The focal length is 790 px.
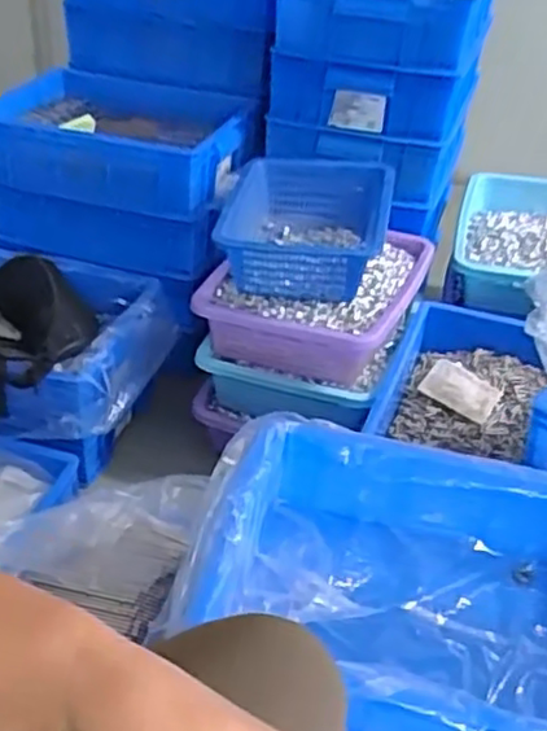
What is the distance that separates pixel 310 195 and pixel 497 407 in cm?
47.0

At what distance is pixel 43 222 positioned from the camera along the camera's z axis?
4.656 ft

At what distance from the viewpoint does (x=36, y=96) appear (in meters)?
1.494

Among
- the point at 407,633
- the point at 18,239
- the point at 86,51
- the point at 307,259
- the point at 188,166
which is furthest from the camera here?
the point at 86,51

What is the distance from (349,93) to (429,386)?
0.493m

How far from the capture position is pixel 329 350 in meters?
1.136

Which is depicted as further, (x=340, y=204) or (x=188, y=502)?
(x=340, y=204)

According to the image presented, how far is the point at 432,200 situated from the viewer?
4.565 ft

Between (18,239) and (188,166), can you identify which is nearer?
(188,166)

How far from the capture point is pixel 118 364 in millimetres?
1208

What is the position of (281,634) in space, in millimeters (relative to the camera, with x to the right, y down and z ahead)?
(6, 171, 486)

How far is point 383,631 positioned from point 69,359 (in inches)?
24.52

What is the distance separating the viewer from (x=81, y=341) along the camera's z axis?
1.202 m

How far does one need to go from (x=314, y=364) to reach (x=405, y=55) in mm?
481

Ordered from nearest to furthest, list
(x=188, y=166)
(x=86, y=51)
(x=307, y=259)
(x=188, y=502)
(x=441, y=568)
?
(x=441, y=568)
(x=188, y=502)
(x=307, y=259)
(x=188, y=166)
(x=86, y=51)

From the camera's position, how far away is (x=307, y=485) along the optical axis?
87.0cm

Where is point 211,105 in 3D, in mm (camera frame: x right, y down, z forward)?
(-117, -474, 1530)

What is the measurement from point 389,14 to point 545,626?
89.4 centimetres

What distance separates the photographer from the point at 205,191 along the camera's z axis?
132.1cm

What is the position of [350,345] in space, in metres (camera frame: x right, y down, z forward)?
(0.105, -0.025, 1.111)

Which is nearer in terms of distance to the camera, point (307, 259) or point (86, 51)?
point (307, 259)

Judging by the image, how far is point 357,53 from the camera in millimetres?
1296

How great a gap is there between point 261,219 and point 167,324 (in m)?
0.234
